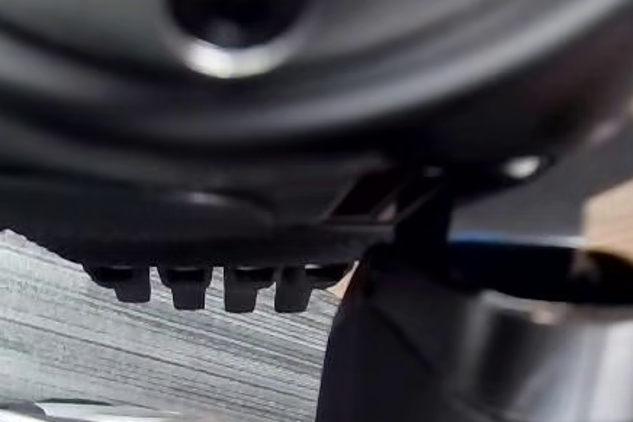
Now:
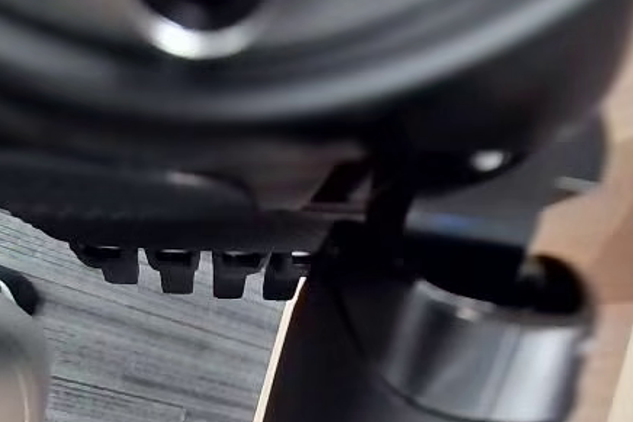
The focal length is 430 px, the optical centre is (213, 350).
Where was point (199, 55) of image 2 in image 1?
moved
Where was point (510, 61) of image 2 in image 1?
on the gripper
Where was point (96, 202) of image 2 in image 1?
on the gripper
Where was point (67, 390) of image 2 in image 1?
out of view
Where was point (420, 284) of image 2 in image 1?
on the gripper
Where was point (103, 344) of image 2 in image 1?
out of view
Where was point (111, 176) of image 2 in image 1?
on the gripper
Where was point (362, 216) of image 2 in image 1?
on the gripper
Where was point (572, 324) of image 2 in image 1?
on the gripper
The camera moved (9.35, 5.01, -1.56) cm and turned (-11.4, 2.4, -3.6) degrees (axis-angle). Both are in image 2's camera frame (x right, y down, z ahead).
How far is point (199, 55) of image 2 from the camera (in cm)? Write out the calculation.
In image 1: it moved, so can't triangulate
Estimated depth ~ 3.8 cm
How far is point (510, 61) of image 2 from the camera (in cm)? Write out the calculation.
In image 1: it moves with the camera, so can't triangulate
Estimated depth ~ 3.6 cm
